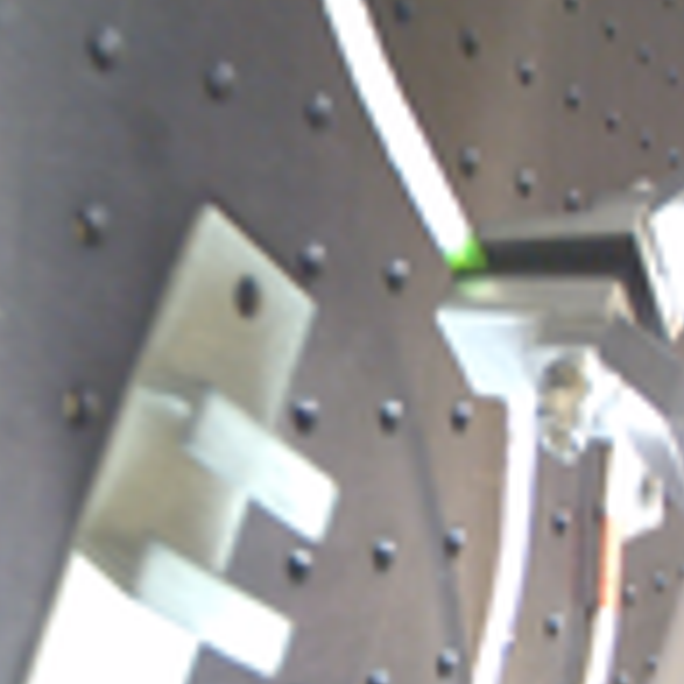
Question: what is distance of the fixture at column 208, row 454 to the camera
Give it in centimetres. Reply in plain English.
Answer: Along the camera's viewing axis, the fixture at column 208, row 454 is 11.7 centimetres out.

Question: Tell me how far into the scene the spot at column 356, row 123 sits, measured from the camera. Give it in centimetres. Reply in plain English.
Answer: The distance between the lens and the spot at column 356, row 123 is 17.0 centimetres.

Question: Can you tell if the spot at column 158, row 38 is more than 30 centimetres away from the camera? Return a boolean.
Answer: False

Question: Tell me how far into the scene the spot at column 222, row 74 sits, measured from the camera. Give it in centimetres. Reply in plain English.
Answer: Measured from the camera, the spot at column 222, row 74 is 14.6 centimetres away.

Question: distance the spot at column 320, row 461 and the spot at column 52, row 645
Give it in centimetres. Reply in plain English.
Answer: Between the spot at column 320, row 461 and the spot at column 52, row 645, the distance is 6.7 centimetres.

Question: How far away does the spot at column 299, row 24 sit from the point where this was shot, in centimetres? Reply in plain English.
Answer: Measured from the camera, the spot at column 299, row 24 is 15.9 centimetres away.

